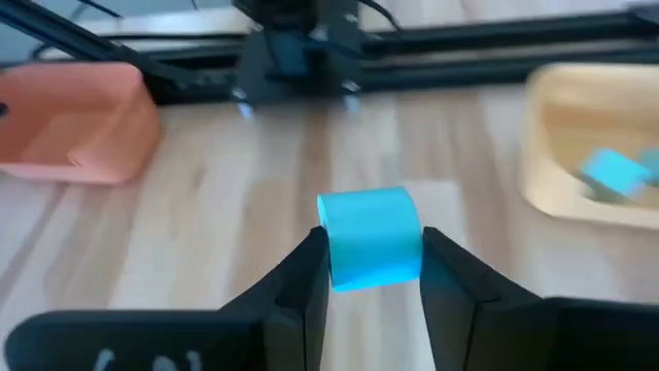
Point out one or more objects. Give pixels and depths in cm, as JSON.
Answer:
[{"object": "orange tray", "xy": [71, 117], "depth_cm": 34.6}, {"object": "yellow tray", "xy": [545, 155], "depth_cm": 22.3}, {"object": "cyan block", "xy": [372, 237], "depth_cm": 10.2}]

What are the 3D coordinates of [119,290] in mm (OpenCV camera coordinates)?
(-159, 76, 248)

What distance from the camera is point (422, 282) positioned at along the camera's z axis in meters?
0.095

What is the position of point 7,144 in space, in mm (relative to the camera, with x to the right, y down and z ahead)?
(-305, -40, 312)

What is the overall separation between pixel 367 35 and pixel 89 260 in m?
0.318

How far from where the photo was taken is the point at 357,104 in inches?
12.65

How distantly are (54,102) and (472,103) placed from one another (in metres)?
0.410

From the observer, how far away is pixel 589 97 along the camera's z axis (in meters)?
0.257

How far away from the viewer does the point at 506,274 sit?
22.2cm

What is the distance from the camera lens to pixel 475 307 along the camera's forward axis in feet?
0.211

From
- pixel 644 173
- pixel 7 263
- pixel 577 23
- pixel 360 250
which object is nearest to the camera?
pixel 360 250

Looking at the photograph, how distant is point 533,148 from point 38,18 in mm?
408

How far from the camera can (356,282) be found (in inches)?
4.11

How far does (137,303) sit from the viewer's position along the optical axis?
241mm

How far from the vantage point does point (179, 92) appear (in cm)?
34.0

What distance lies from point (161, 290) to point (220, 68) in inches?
8.91

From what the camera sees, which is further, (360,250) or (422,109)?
(422,109)

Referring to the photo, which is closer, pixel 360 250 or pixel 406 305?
pixel 360 250
